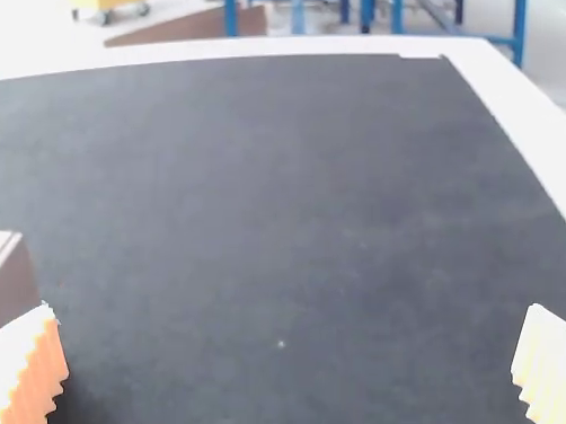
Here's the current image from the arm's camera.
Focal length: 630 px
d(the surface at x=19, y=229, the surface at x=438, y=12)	364.2 cm
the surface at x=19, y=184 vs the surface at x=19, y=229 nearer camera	The surface at x=19, y=229
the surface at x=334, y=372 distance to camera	36.1 cm
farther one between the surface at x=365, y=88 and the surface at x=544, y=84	The surface at x=544, y=84
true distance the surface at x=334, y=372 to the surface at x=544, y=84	339.1 cm
